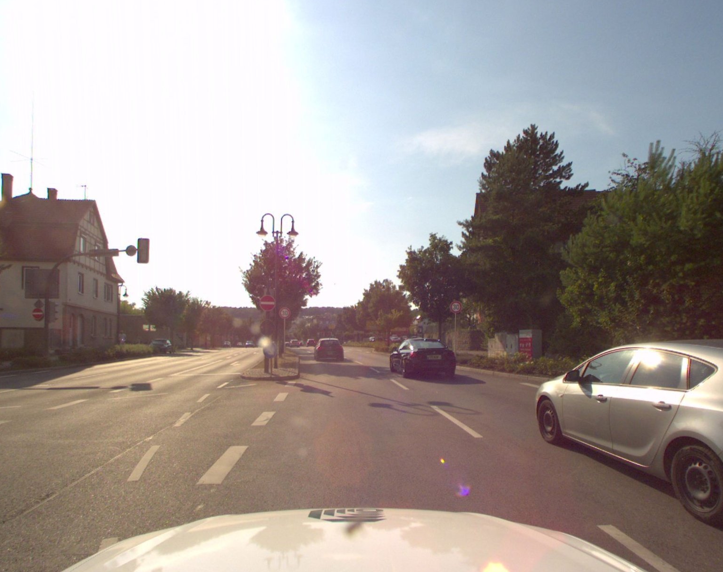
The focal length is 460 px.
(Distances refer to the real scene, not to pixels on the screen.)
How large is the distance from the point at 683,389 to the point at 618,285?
44.4 feet

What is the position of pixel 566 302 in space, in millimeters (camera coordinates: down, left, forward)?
(709, -8106, 18754)

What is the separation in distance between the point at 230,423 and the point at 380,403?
356 cm

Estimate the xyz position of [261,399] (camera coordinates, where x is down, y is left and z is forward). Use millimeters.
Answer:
(2754, 2493, 10941)

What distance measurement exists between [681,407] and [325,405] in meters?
6.93

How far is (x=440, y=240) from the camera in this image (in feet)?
88.1

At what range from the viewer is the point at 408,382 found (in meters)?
14.6

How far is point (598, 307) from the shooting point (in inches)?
668

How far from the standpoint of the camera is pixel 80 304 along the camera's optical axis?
3270 centimetres

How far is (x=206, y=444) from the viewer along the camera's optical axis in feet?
20.3

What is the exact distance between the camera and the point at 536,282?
24.1 m

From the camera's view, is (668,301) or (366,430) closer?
(366,430)

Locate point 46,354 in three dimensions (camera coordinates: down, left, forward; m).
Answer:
(4.19, 19.62, 27.16)

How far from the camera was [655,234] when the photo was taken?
555 inches

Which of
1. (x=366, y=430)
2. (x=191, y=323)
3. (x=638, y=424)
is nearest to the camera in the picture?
(x=638, y=424)

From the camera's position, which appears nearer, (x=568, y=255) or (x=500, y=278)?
(x=568, y=255)

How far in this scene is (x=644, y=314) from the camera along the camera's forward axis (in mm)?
15410

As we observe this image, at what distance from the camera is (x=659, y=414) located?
4.16 meters

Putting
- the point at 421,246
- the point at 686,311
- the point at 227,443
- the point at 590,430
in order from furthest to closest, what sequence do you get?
the point at 421,246 > the point at 686,311 > the point at 227,443 > the point at 590,430

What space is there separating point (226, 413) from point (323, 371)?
34.4 feet

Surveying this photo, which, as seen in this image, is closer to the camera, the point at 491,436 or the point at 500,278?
the point at 491,436

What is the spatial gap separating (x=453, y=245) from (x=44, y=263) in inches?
1060

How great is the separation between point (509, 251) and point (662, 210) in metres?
13.5
